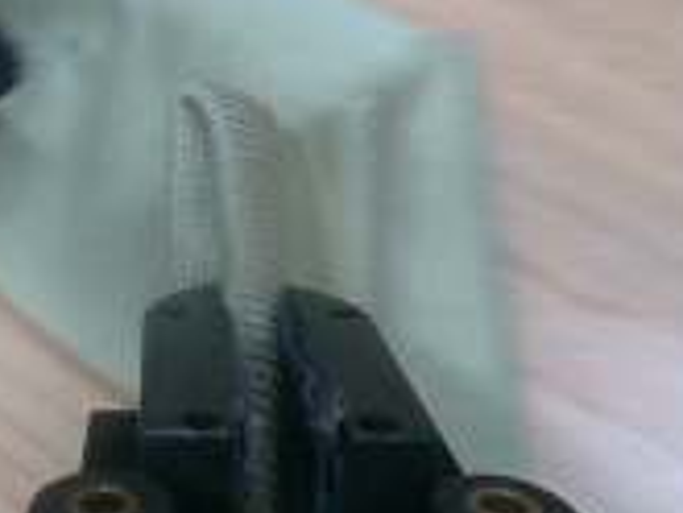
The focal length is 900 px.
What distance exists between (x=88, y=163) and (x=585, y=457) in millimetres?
87

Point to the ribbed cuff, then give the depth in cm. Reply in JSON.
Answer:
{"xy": [229, 184], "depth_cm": 10.7}

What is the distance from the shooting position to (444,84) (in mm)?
156

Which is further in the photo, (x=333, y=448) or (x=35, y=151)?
(x=35, y=151)

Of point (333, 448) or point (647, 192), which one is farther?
point (647, 192)

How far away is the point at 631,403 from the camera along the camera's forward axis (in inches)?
5.66

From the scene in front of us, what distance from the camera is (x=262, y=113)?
116mm

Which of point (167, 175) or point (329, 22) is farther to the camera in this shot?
point (329, 22)

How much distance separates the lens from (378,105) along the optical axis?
14.4 centimetres

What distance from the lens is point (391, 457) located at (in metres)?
0.076

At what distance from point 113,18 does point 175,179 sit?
5.0cm

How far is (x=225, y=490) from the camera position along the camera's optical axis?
7.5 centimetres

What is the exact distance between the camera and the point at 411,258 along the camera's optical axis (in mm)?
134

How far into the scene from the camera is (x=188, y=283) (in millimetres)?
108

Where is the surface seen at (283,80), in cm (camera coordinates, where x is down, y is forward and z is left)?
(-2.8, 14.6, 1.0)

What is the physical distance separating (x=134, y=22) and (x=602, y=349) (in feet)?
0.294

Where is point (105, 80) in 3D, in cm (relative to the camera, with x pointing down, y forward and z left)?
(-2.9, 14.5, 3.9)
